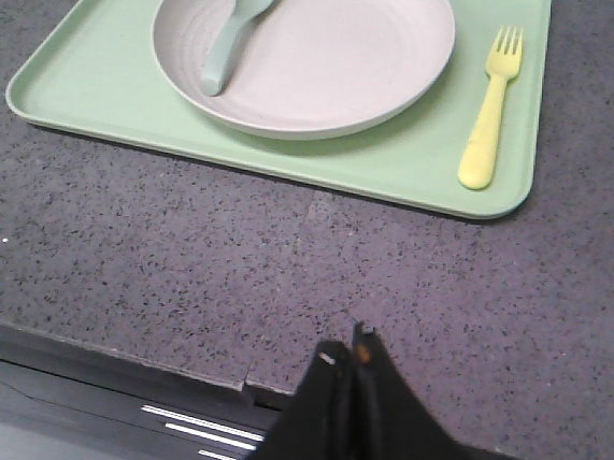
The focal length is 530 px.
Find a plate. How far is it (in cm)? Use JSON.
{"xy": [336, 61], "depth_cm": 41.3}
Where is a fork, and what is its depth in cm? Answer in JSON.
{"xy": [502, 65], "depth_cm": 40.6}
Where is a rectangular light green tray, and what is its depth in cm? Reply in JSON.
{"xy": [91, 81], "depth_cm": 40.3}
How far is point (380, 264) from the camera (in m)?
0.322
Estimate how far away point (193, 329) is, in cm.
30.1
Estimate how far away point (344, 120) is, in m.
0.381
